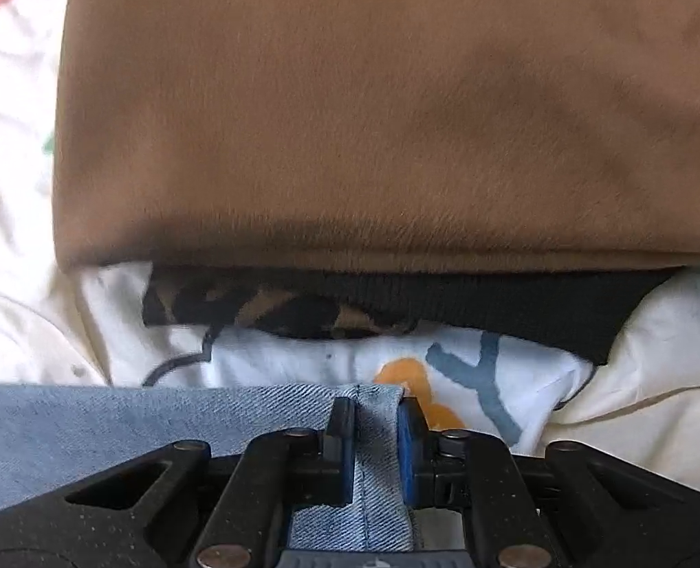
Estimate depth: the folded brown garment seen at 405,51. 5.7 inches
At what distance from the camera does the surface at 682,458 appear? 6.2 inches
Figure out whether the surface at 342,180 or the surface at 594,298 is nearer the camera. the surface at 342,180
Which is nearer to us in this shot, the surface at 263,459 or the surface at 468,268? the surface at 263,459
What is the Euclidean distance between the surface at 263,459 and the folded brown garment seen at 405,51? 4.9 inches
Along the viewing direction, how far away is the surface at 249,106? 5.8 inches
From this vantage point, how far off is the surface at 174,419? 6.1 inches
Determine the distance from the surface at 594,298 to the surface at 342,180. 4.2 inches
